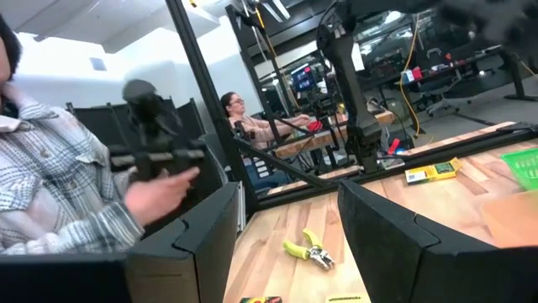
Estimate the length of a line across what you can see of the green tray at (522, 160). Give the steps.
Actual span ≈ 5.5 cm
Edges: (519, 151), (519, 184)
Span in pixels = 184 − 151 = 33 px
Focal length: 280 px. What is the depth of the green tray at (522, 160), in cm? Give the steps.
Depth = focal length × actual span / span in pixels = 280 × 5.5 / 33 = 46.7 cm
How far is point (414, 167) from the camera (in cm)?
69.1
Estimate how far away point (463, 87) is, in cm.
368.1
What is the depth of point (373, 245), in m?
0.09
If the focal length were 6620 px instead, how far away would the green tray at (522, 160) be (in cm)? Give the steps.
Depth = focal length × actual span / span in pixels = 6620 × 5.5 / 33 = 1103.3 cm
